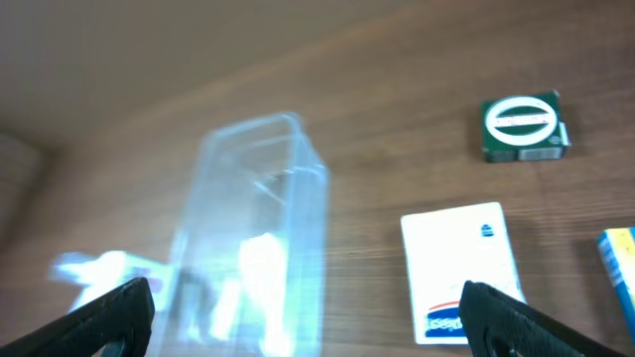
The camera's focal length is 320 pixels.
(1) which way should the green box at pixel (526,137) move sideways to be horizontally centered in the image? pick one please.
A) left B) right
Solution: A)
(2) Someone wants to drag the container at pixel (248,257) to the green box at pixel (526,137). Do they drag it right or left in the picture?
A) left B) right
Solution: B)
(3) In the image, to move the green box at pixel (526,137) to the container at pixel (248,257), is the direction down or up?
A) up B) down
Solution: B)
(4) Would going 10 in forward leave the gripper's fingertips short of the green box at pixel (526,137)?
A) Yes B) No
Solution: B)
